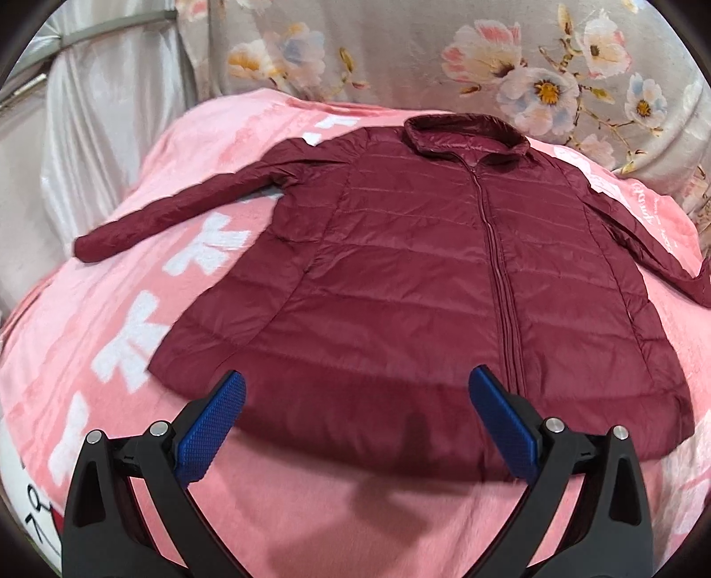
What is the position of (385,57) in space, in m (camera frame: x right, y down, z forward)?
(0.068, -0.521, 0.451)

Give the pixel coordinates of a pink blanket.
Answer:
[133,285]

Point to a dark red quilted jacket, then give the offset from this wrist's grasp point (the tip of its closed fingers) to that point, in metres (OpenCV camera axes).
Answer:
(422, 285), offset (0.056, -0.037, 0.090)

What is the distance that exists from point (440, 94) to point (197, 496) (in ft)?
2.563

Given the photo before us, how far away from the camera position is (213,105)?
521mm

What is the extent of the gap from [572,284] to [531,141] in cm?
51.0

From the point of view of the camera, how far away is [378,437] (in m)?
0.132

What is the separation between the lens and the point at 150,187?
429 mm

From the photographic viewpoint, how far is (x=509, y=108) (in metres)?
0.476

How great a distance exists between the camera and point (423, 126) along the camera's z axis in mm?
452

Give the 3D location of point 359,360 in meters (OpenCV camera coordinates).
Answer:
(0.003, 0.047, 0.173)

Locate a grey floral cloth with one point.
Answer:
[445,58]

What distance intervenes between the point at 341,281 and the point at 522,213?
0.261 meters

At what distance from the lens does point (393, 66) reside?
0.467 meters

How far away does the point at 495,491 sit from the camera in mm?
123

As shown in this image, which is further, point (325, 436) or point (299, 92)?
point (299, 92)

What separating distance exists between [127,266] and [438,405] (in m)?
0.406

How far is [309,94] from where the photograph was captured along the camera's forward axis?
59.0cm

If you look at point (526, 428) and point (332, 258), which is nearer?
point (526, 428)

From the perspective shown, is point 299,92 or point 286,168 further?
point 299,92
